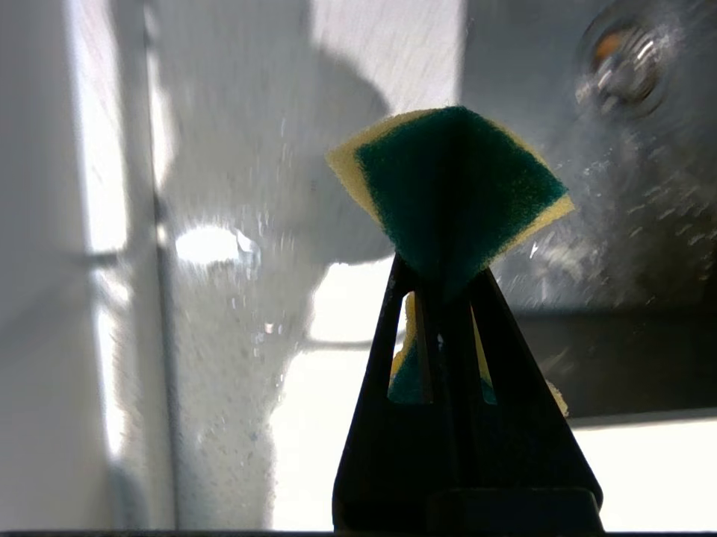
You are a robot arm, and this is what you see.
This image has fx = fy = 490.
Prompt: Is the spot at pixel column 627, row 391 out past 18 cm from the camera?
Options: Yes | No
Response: Yes

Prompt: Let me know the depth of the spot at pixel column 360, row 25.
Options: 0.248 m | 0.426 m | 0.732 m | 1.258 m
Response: 0.248 m

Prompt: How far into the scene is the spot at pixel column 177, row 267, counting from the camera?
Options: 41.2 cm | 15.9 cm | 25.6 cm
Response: 25.6 cm

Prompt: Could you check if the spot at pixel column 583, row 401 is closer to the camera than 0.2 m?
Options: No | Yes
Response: No

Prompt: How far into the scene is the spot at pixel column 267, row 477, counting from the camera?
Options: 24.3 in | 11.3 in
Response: 11.3 in

